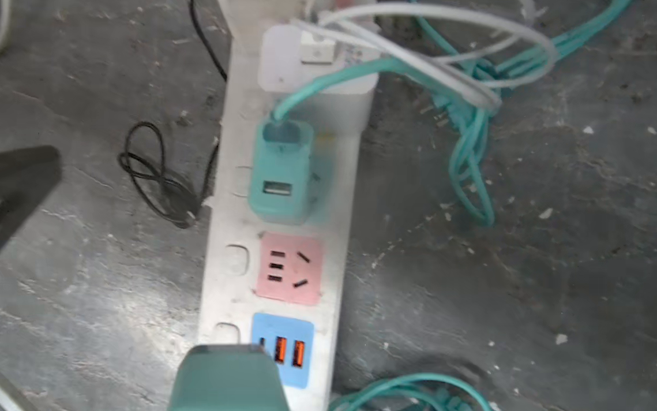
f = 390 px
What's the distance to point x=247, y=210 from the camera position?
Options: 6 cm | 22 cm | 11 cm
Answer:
22 cm
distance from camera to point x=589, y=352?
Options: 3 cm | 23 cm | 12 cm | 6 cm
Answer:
23 cm
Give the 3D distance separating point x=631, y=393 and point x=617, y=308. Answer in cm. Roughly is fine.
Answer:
4 cm
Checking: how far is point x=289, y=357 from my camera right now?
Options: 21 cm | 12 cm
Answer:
21 cm
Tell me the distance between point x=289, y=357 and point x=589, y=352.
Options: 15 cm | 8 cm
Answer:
15 cm
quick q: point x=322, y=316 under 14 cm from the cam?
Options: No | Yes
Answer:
No
